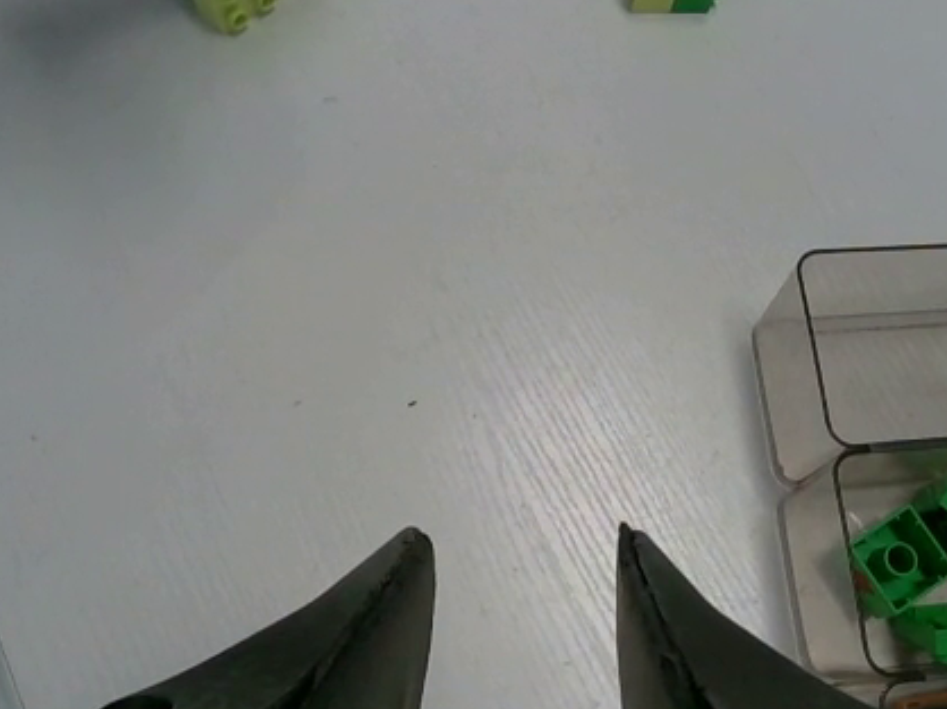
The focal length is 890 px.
What's the green lego at (900, 562)'s width?
around 37 millimeters
